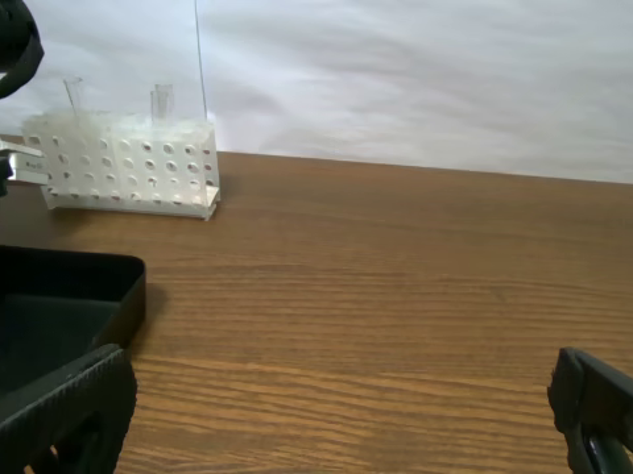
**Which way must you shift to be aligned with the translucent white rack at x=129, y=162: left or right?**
left

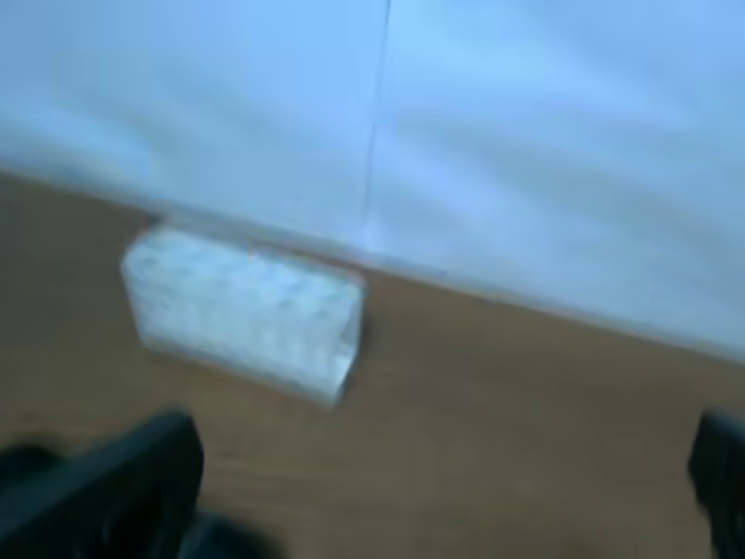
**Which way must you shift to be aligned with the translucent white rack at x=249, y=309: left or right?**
left

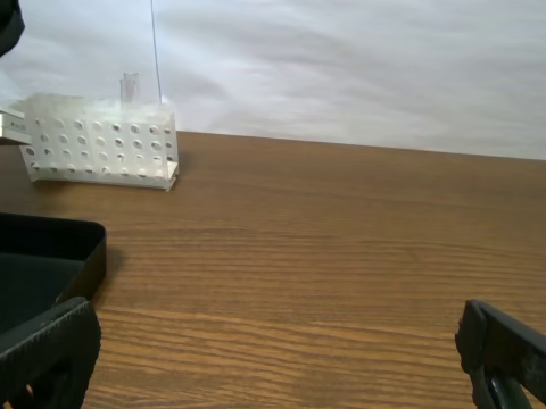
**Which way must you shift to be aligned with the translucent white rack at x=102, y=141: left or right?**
left

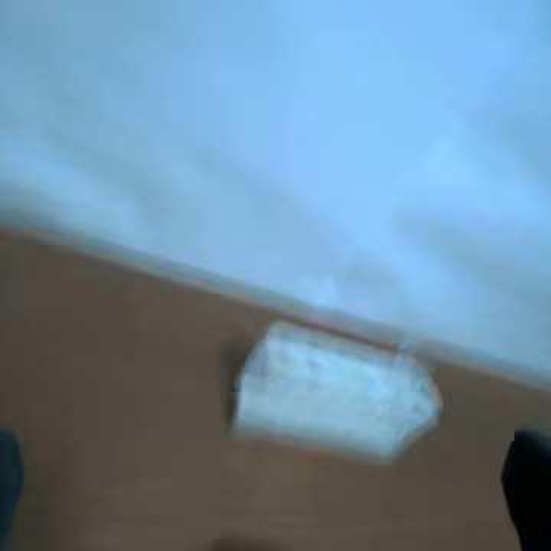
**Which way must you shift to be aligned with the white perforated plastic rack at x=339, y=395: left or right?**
right

